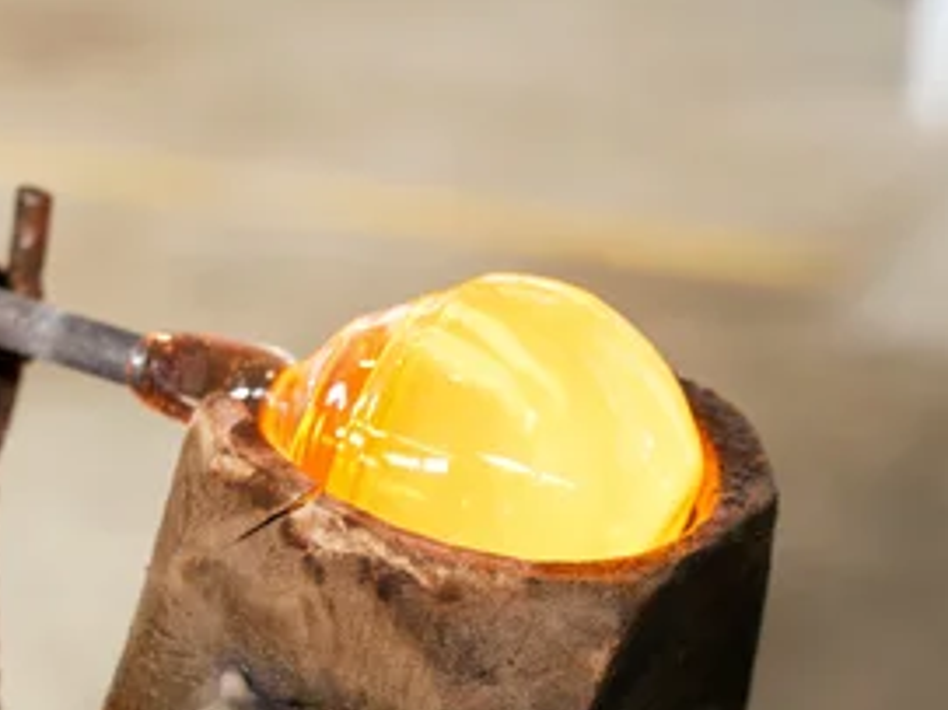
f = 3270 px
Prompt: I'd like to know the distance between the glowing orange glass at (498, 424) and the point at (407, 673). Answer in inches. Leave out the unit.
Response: 1.9

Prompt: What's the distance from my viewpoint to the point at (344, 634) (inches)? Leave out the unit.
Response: 23.5

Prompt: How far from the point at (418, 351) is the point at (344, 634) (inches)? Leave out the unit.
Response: 2.1

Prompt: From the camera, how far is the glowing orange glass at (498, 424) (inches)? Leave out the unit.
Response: 23.1

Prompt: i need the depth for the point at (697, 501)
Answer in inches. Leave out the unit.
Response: 23.6

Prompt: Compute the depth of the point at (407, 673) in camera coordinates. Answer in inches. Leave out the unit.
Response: 23.4

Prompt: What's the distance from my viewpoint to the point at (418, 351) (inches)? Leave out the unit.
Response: 23.6

